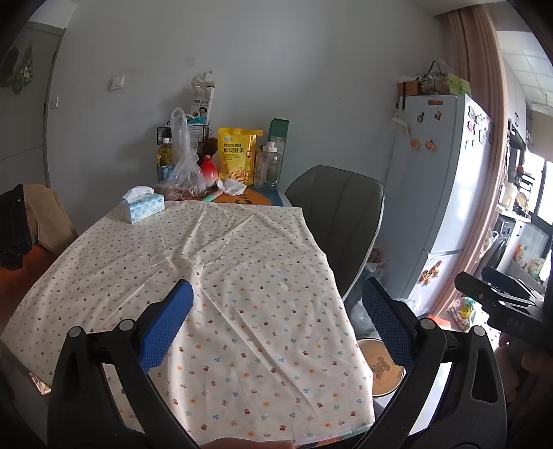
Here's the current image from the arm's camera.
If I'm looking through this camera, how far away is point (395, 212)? about 1188 mm
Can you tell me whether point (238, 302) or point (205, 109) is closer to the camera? point (238, 302)
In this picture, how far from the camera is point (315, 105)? about 1073 mm
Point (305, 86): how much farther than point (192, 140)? about 257 mm
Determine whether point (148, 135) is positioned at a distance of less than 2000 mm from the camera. yes
